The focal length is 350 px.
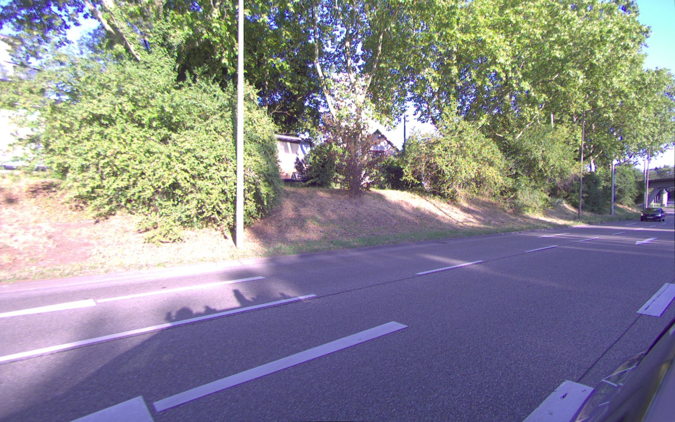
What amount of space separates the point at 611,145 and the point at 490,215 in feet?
92.9

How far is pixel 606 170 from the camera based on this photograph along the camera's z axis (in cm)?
5156

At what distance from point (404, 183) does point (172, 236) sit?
23.4 m

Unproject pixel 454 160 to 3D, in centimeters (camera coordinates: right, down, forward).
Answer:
(779, -285, 2235)

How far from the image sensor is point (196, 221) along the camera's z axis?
39.2ft

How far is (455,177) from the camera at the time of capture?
2171cm

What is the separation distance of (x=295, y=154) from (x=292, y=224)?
10175 millimetres

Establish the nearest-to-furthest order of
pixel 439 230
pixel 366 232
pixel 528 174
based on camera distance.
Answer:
pixel 366 232, pixel 439 230, pixel 528 174

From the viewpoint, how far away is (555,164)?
28.7m

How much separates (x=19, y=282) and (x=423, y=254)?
9377 mm

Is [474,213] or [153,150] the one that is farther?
[474,213]

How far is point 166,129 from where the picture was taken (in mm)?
11742

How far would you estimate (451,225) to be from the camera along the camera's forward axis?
19219 millimetres

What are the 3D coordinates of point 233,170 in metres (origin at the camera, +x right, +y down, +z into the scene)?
(-3.16, -1.11, 11.07)

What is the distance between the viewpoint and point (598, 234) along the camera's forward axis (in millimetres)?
17731

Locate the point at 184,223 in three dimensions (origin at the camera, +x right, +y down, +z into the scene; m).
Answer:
(-4.96, 0.54, 11.66)

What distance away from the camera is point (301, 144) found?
24.0 meters

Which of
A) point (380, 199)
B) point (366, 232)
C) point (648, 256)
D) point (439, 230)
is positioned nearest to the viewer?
point (648, 256)

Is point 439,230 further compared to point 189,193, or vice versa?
point 439,230

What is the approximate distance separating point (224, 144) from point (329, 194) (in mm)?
8692

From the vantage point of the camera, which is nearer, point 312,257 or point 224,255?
point 224,255

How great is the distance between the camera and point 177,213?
34.4 feet

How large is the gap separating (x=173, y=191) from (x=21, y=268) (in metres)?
3.89
